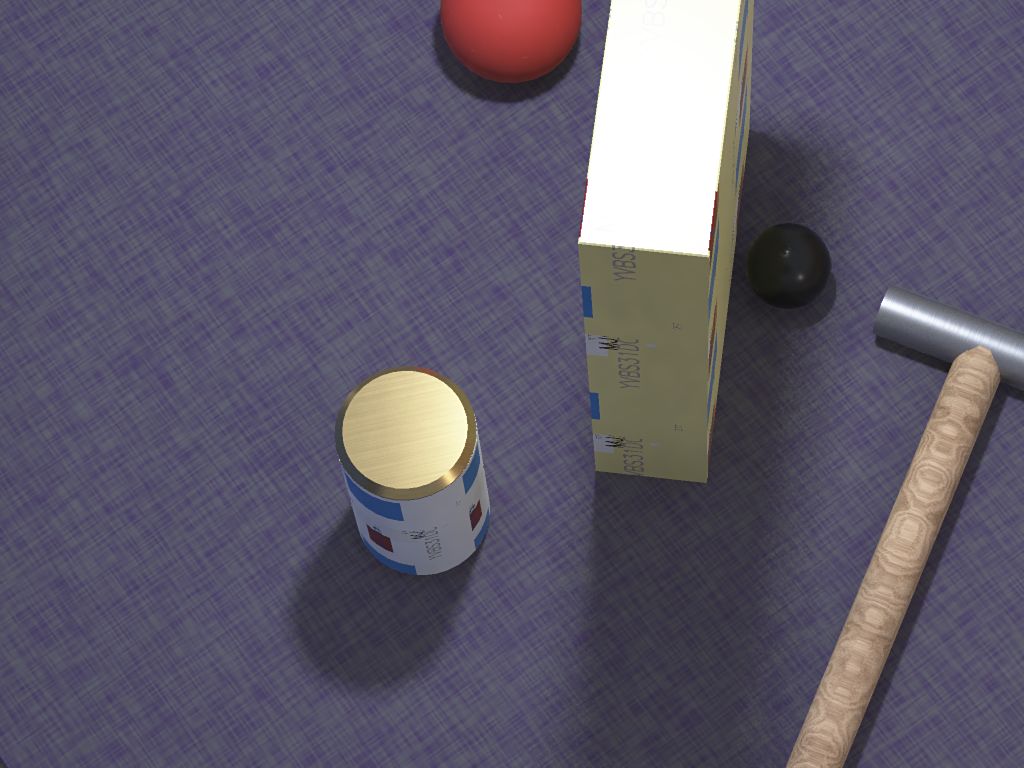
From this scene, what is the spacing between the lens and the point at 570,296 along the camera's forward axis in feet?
5.802

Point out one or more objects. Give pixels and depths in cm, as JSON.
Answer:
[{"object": "box", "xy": [663, 229], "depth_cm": 146.7}]

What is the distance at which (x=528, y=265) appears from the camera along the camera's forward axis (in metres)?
1.776

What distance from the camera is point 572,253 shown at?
1.777 metres

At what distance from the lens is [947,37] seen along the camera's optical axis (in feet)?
5.938

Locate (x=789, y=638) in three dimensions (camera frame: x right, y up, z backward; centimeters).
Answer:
(13.5, -12.3, -169.9)

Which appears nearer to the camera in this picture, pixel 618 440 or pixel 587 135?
pixel 618 440

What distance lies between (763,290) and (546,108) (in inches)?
6.33

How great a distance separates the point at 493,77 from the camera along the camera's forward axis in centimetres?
178.2

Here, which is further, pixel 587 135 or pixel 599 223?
pixel 587 135

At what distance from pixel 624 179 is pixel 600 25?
36.0 cm

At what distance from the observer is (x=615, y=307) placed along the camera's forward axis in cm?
152.8

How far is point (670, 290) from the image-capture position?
4.927 feet

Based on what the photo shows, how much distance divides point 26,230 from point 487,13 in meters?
0.263

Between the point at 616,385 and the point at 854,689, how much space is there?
18.9cm

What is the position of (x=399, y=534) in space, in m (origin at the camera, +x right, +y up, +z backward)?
(-0.053, -0.071, -1.658)

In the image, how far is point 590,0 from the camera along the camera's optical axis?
1828 mm

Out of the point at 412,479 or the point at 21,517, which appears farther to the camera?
the point at 21,517
